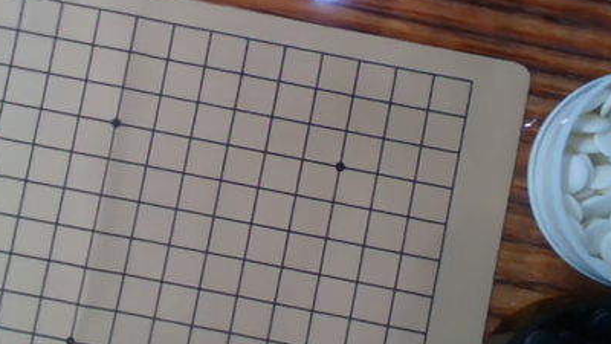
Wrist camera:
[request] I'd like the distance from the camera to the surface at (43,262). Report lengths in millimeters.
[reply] approximately 419 mm
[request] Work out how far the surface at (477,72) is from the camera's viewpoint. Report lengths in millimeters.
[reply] approximately 425 mm
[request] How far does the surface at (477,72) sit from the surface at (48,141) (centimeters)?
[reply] approximately 26.6 cm
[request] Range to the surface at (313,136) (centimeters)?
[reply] approximately 42.3 cm
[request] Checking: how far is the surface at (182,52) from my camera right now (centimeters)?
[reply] approximately 42.5 cm
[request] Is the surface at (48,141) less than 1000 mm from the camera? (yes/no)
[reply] yes
